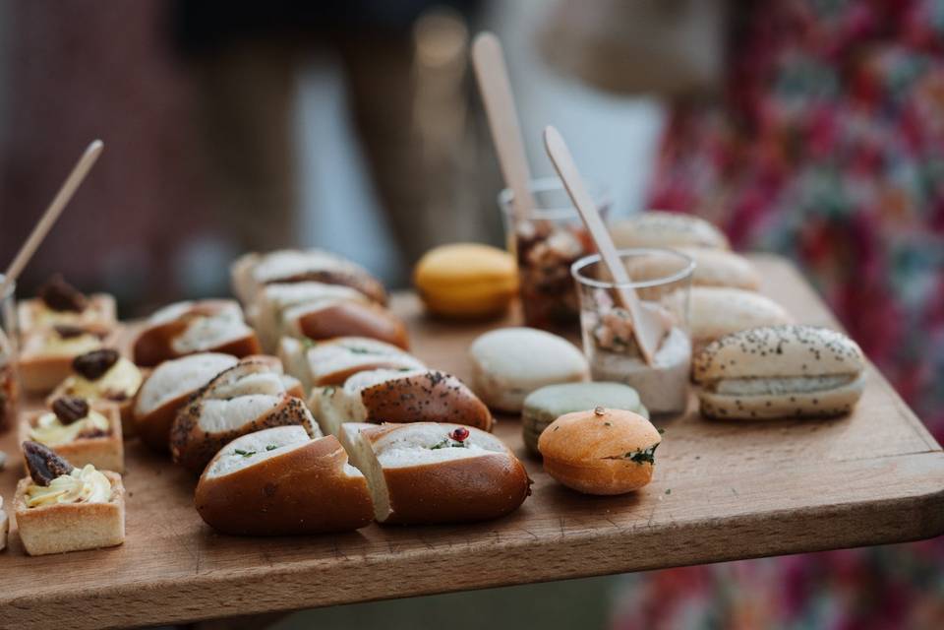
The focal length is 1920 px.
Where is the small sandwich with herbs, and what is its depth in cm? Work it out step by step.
Position in the image: (600, 451)
Endpoints: (538, 449), (655, 452)
Size in the image = √((655 − 538)² + (452 − 449)²) = 117 px
Physical size ≈ 3.8 cm
Depth = focal length × physical size ÷ size in the image = 1920 × 3.8 ÷ 117 = 62.4 cm
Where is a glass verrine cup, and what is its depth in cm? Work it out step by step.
Position in the image: (618, 325)
Endpoints: (621, 250), (659, 413)
Size in the image = √((659 − 621)² + (413 − 250)²) = 167 px
Physical size ≈ 6.2 cm
Depth = focal length × physical size ÷ size in the image = 1920 × 6.2 ÷ 167 = 71.3 cm
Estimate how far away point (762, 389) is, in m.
0.688
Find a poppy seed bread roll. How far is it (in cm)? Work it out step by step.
Position in the image: (780, 374)
Endpoints: (695, 378), (864, 366)
Size in the image = √((864 − 695)² + (378 − 366)²) = 169 px
Physical size ≈ 6.1 cm
Depth = focal length × physical size ÷ size in the image = 1920 × 6.1 ÷ 169 = 69.3 cm
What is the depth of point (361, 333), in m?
0.739
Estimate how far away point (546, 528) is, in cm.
61.7
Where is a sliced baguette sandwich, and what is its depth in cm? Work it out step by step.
Position in the image: (438, 473)
Endpoints: (351, 458), (530, 487)
Size in the image = √((530 − 351)² + (487 − 458)²) = 181 px
Physical size ≈ 5.9 cm
Depth = focal length × physical size ÷ size in the image = 1920 × 5.9 ÷ 181 = 62.6 cm
